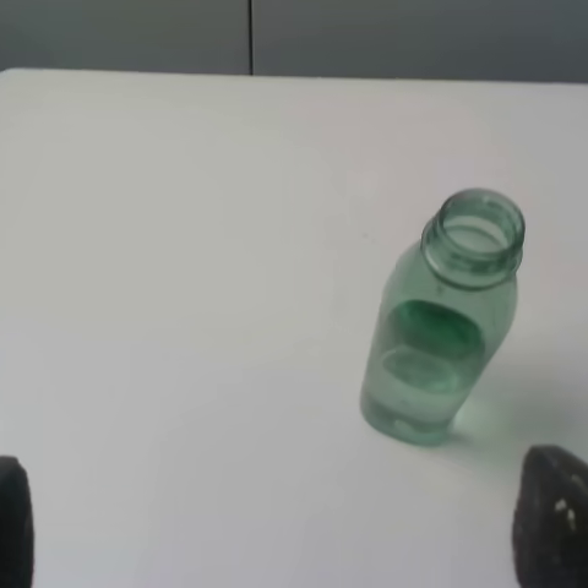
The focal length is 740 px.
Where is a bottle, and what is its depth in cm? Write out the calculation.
Position in the image: (450, 294)
Edge pixels: (386, 285), (500, 342)
Size in pixels = sqrt((500 - 386)^2 + (342 - 285)^2) = 127 px
Real size: about 6.6 cm
Depth = focal length * real size / size in pixels = 740 * 6.6 / 127 = 38.5 cm
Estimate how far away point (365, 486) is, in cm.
48.8
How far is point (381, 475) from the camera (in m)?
0.492
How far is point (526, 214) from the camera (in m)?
0.608
